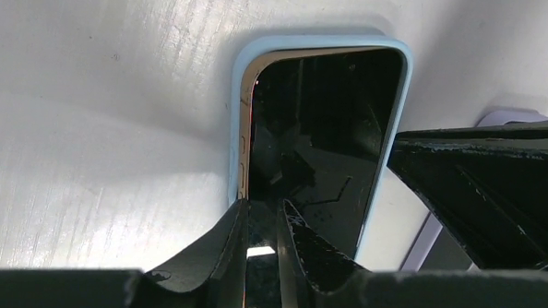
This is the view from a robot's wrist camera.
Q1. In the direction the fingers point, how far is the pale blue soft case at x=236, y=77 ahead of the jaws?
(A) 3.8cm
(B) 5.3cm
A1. A

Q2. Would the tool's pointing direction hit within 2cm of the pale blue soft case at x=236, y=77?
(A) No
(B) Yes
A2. A

